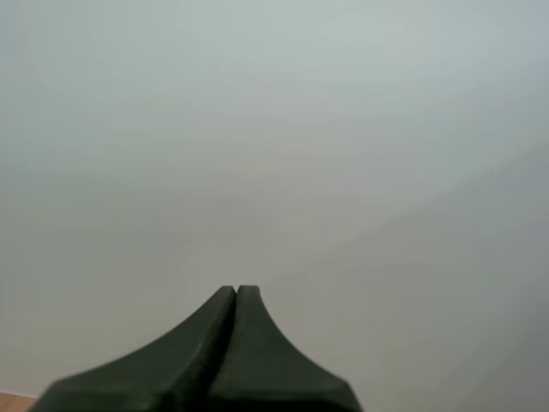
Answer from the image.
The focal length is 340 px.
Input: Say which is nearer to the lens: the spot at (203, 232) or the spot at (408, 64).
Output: spot at (408, 64)
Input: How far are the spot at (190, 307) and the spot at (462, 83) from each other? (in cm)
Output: 42.0
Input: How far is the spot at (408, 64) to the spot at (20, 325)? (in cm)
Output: 62.2
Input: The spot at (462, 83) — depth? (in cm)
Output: 34.7
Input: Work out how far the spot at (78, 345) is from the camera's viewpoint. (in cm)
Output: 48.8
